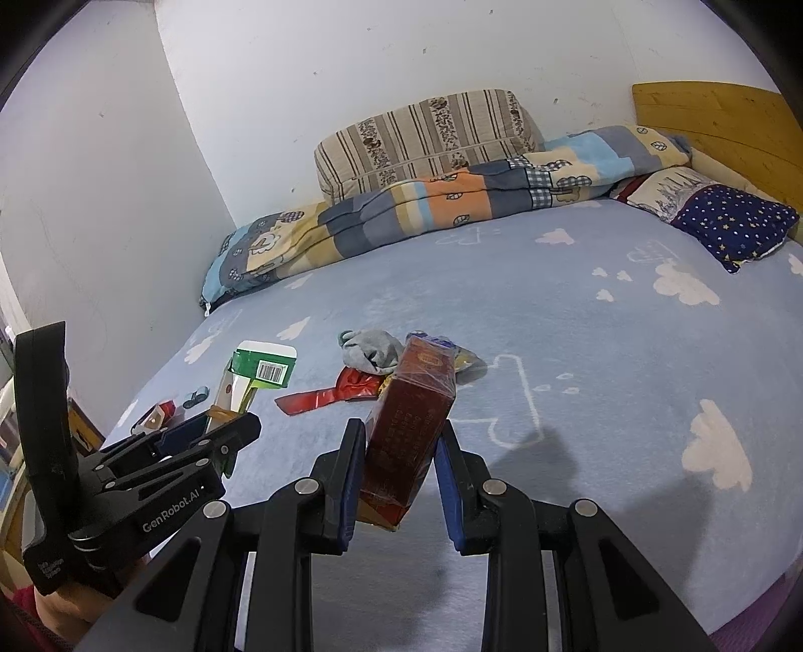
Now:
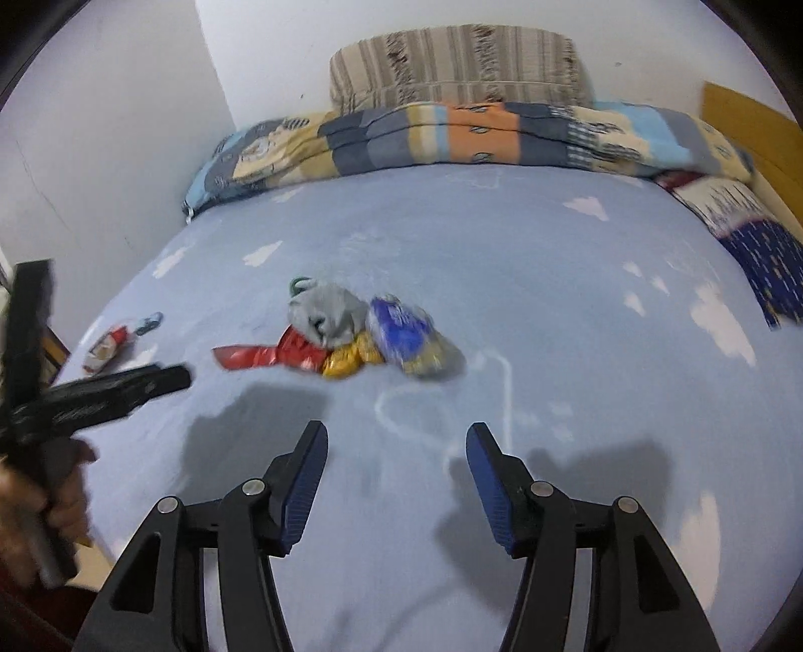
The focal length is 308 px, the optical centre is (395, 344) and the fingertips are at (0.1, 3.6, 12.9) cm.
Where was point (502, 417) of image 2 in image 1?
[523, 391]
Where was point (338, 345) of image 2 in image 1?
[388, 372]
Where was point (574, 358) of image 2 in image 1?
[567, 342]
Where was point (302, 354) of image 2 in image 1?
[359, 387]
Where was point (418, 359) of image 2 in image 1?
[451, 366]
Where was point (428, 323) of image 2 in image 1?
[453, 343]
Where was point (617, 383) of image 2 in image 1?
[604, 349]
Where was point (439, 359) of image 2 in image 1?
[468, 363]
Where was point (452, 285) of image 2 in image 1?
[463, 319]
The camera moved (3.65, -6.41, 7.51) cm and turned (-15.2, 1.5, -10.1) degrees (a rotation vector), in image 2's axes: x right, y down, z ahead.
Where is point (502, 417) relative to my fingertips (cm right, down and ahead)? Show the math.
In image 1: (523, 391)
Lens distortion: small
Corrected for the turn = (523, 391) rotated by (15.2, -1.5, 10.1) degrees = (509, 330)
Shift in y = 330 - 417 = -87 px
Pixels from centre = 330 - 344 = -14 px
Depth = (focal length * move down - pixels from centre * move ahead) / shift = (308 * (-6.41) - (-14) * 7.51) / (-87) = (-1974.28 - (-105.14)) / (-87) = -1869.14 / (-87) = 21.5 cm
Right of the camera ~ 7.9 cm
Down from the camera ~ 5.3 cm
From the fingertips = (right, down, depth) - fingertips = (7.9, 5.3, 21.5) - (0.1, 3.6, 12.9) = (7.8, 1.7, 8.6) cm
Between the fingers? no
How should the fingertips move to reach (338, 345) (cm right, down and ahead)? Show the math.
In image 1: (388, 372)
Lens distortion: small
Corrected for the turn = (388, 372) rotated by (15.2, -1.5, 10.1) degrees = (382, 288)
Shift in y = 288 - 345 = -57 px
Pixels from centre = 288 - 344 = -56 px
Depth = (focal length * move down - pixels from centre * move ahead) / shift = (308 * (-6.41) - (-56) * 7.51) / (-57) = (-1974.28 - (-420.56)) / (-57) = -1553.72 / (-57) = 27.3 cm
Right of the camera = (x - centre x) * depth / focal length = (338 - 395) * 27.3 / 308 = -5.1 cm
Down from the camera = (y - centre y) * depth / focal length = (345 - 344) * 27.3 / 308 = 0.1 cm
From the fingertips = (right, down, depth) - fingertips = (-5.1, 0.1, 27.3) - (0.1, 3.6, 12.9) = (-5.2, -3.5, 14.4) cm
Between the fingers? no
